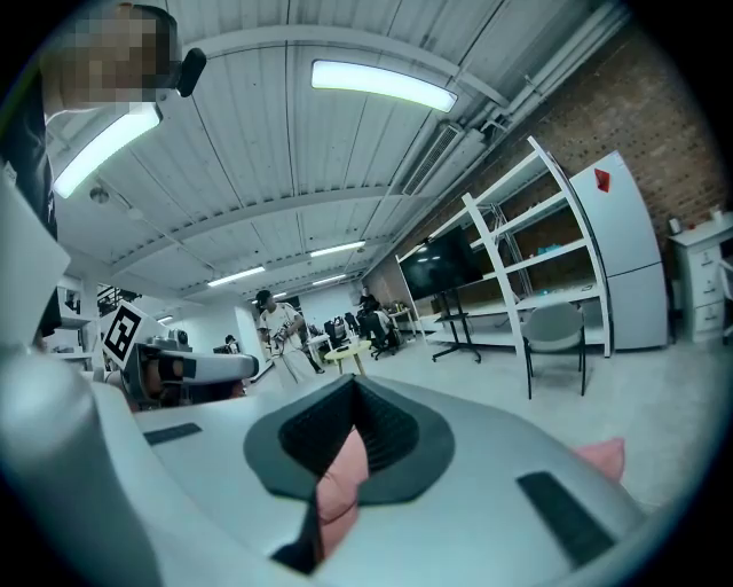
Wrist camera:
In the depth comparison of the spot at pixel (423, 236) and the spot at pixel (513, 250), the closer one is the spot at pixel (513, 250).
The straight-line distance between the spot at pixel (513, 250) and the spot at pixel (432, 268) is 113 cm.
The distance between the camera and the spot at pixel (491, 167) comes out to 164 cm.
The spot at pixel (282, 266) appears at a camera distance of 378 cm.
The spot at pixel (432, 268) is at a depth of 234 cm.
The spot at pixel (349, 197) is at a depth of 223 cm.
